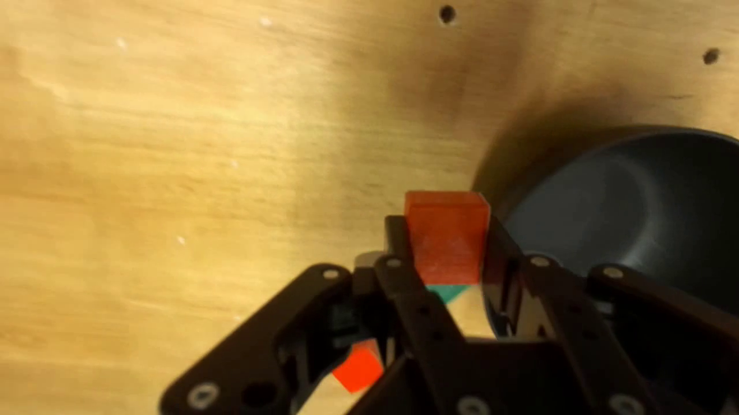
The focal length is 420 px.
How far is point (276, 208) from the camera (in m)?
0.293
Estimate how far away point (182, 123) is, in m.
0.266
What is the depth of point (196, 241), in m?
0.304
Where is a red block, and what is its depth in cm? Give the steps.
Pixel: (447, 215)
Edge pixels: (447, 192), (447, 284)
Apparent span = 284 − 192 = 92 px
Actual span ≈ 3.5 cm
Depth = focal length × actual span / apparent span = 420 × 3.5 / 92 = 16.0 cm
